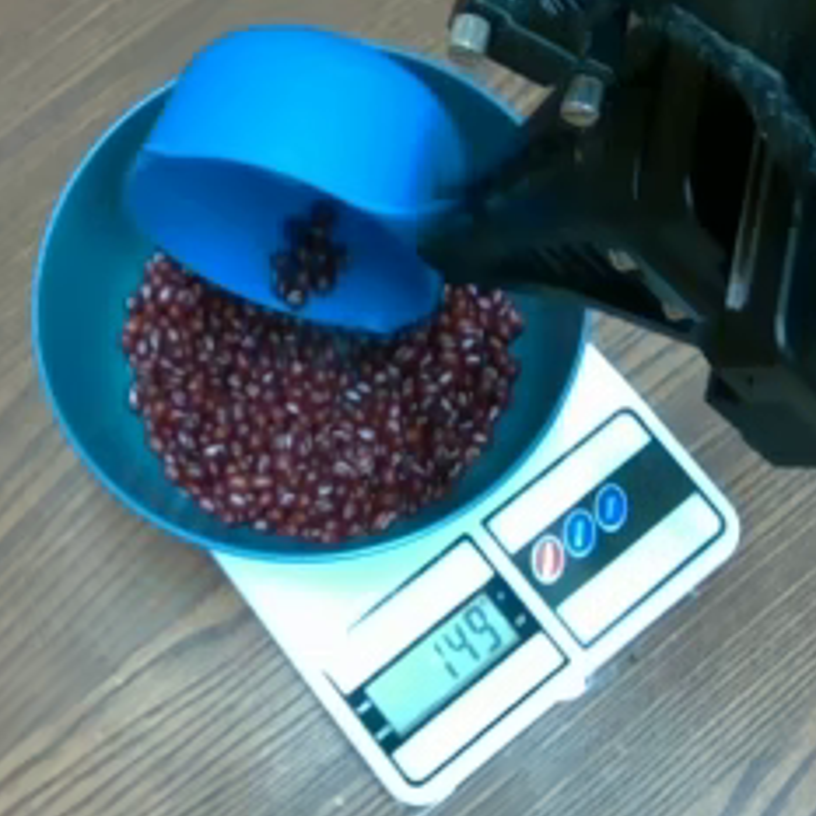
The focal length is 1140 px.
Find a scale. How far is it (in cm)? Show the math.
Position in the image: (450, 632)
Endpoints: (314, 688), (664, 425)
Size in pixels = √((664 - 314)² + (688 - 425)²) = 438 px
Actual size ≈ 15.2 cm
Depth = focal length · actual size / size in pixels = 1140 · 15.2 / 438 = 39.6 cm
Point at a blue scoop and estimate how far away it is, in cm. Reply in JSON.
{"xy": [302, 120], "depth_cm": 26.0}
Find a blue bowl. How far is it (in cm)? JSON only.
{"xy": [99, 253], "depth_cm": 37.1}
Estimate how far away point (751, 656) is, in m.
0.395
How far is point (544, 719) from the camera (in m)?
0.393
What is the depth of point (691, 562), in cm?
39.3
